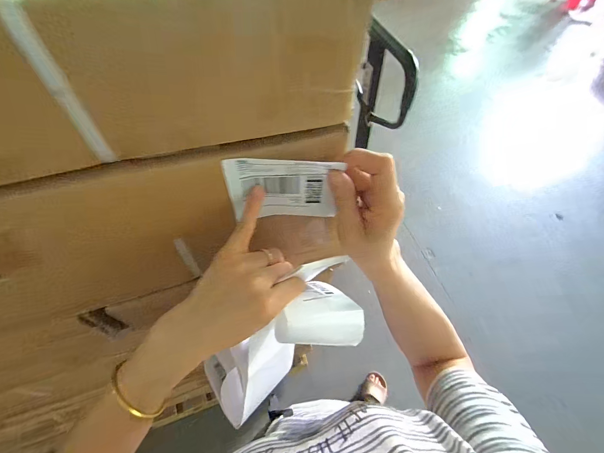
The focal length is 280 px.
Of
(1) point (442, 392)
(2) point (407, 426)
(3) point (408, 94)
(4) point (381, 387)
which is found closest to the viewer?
(2) point (407, 426)

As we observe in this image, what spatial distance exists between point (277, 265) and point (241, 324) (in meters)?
0.061

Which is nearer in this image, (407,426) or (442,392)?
(407,426)

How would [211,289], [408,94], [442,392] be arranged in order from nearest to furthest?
[211,289]
[442,392]
[408,94]

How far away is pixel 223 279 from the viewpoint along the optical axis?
24.8 cm

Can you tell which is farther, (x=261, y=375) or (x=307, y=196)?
(x=261, y=375)

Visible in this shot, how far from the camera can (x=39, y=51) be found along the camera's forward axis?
0.145 metres

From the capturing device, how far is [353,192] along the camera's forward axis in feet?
0.799

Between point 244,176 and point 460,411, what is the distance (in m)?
0.311

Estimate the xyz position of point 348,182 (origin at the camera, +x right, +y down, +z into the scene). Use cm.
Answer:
(3.9, -3.7, 24.0)

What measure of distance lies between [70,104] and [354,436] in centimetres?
34.4

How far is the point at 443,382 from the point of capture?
326 millimetres

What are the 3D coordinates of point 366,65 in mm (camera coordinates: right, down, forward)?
(180, -450, 796)

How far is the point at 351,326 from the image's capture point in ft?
1.012

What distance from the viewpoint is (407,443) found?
250 mm

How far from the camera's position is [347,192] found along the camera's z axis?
0.800 ft

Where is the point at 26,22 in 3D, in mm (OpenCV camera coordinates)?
(-131, -97, 135)

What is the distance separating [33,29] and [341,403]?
2.009 ft

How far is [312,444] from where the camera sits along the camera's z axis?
10.84 inches

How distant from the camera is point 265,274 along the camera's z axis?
25.9 centimetres

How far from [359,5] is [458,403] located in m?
0.360

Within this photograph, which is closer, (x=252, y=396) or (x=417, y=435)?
(x=417, y=435)

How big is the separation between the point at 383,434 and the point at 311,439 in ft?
0.237
